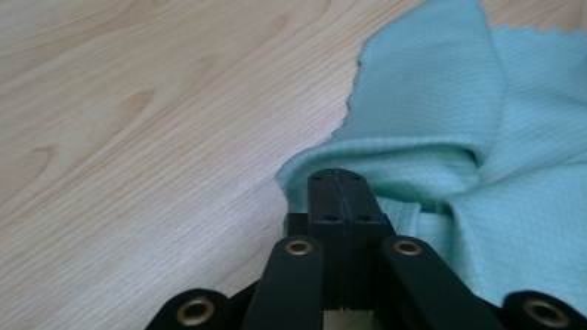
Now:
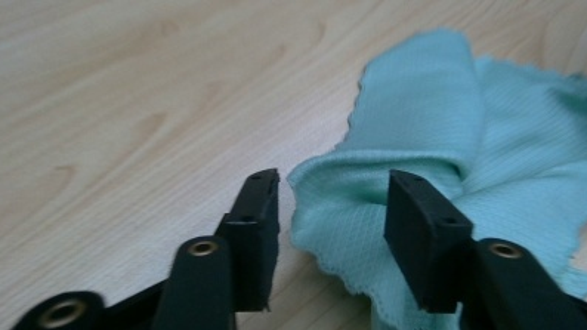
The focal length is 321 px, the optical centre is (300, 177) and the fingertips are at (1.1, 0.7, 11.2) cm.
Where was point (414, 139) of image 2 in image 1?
[422, 123]
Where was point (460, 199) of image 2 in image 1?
[478, 190]
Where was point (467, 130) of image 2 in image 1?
[485, 109]
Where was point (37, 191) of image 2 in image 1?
[14, 175]
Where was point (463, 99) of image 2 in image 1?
[479, 73]
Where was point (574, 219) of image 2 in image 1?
out of view
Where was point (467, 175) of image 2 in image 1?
[485, 162]
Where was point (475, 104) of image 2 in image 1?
[493, 77]
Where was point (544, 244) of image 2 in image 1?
[578, 243]
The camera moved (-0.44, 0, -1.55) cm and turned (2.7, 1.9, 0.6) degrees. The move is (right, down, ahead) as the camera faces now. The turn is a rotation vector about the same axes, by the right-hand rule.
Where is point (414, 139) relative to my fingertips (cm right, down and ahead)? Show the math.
Same point in image 1: (422, 123)
Lens distortion: small
With the camera's turn undone = (422, 123) rotated by (-2.7, -1.9, -0.6) degrees = (409, 138)
Parallax in x = 409 - 414 = -5 px, too small to triangulate
Estimated depth ≈ 13.8 cm
Right of the camera = (x - centre x) * depth / focal length = (414 - 300) * 13.8 / 321 = 4.9 cm
Down from the camera = (y - centre y) * depth / focal length = (139 - 177) * 13.8 / 321 = -1.6 cm
From the fingertips = (right, down, depth) - fingertips = (4.9, -1.6, 13.8) - (1.1, 0.7, 11.2) = (3.8, -2.3, 2.6) cm
Between the fingers? no
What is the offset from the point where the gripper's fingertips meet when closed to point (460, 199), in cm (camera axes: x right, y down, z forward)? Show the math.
Same point in image 1: (478, 190)
Lens distortion: small
With the camera's turn undone = (478, 190) rotated by (-2.7, -1.9, -0.6) degrees = (465, 203)
Parallax in x = 465 - 460 = 5 px, too small to triangulate
Estimated depth ≈ 11.2 cm
Right of the camera = (x - centre x) * depth / focal length = (460 - 300) * 11.2 / 321 = 5.6 cm
Down from the camera = (y - centre y) * depth / focal length = (199 - 177) * 11.2 / 321 = 0.8 cm
From the fingertips = (right, down, depth) - fingertips = (5.6, 0.8, 11.2) - (1.1, 0.7, 11.2) = (4.5, 0.1, 0.0) cm
Between the fingers? maybe
